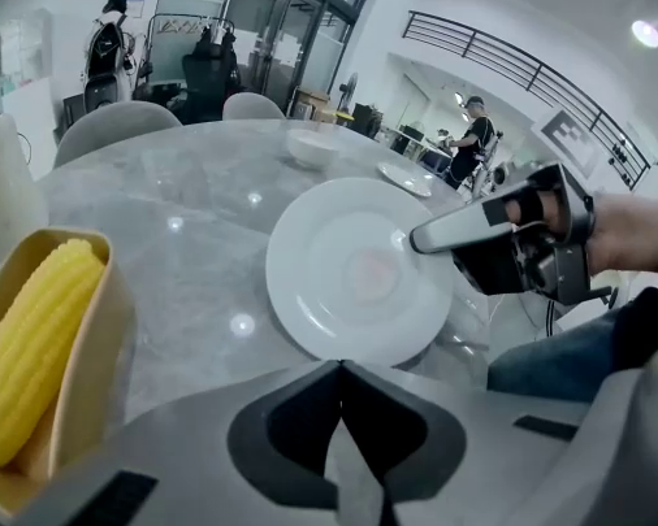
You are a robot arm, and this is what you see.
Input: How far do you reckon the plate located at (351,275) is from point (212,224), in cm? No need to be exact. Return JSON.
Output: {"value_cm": 15}
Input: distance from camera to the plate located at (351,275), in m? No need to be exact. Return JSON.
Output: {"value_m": 0.15}
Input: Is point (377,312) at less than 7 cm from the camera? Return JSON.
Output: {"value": false}
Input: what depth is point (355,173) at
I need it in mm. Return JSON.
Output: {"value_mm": 395}
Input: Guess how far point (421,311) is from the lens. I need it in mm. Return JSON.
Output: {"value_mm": 142}
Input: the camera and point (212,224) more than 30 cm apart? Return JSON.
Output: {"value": false}
